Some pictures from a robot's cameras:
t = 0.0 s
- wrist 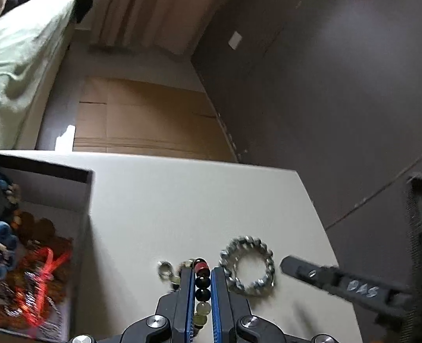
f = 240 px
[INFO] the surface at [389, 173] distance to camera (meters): 0.508
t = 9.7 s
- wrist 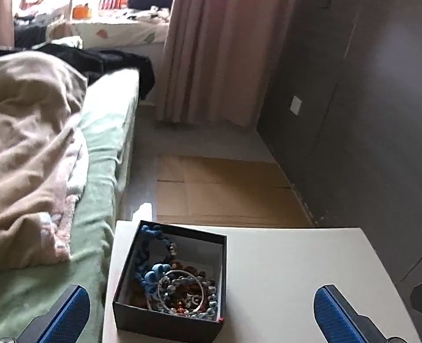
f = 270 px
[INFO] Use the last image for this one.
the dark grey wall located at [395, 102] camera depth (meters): 0.724
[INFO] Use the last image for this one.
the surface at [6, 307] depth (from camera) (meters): 0.209
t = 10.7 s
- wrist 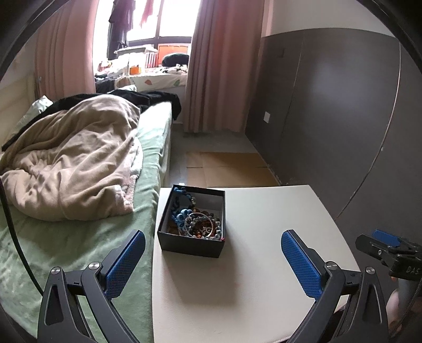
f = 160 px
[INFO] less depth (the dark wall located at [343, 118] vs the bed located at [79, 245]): bed
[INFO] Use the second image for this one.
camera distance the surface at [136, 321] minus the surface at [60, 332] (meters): 0.146
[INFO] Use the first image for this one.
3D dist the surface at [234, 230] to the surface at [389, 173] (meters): 0.520
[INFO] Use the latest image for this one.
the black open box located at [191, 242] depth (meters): 0.232
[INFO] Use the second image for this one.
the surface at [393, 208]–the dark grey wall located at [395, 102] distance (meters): 0.351
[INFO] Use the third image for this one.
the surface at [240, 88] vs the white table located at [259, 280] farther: surface at [240, 88]
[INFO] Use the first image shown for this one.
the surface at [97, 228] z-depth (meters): 0.184
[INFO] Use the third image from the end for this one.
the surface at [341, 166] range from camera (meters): 0.641
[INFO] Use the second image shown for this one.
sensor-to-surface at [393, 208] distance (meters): 0.708
